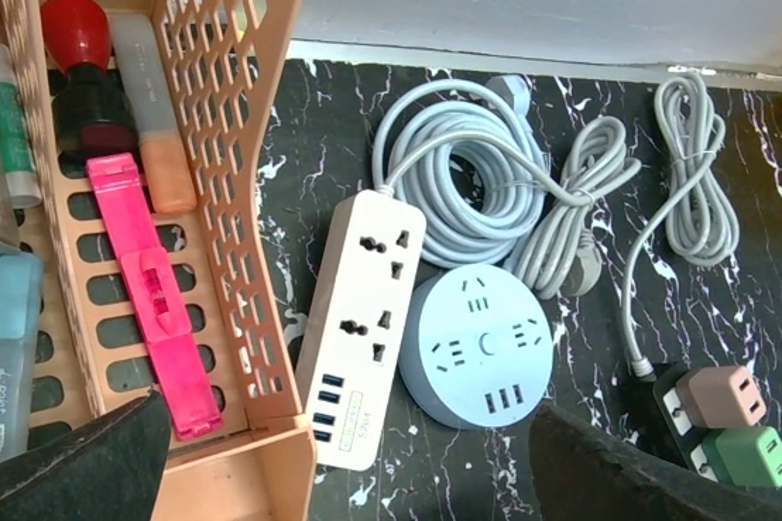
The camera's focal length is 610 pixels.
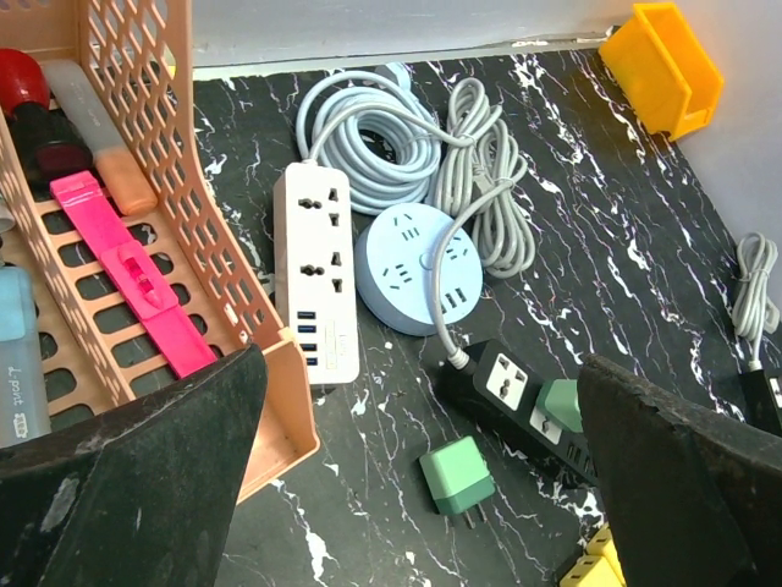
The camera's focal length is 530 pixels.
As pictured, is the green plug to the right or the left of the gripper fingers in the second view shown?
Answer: right
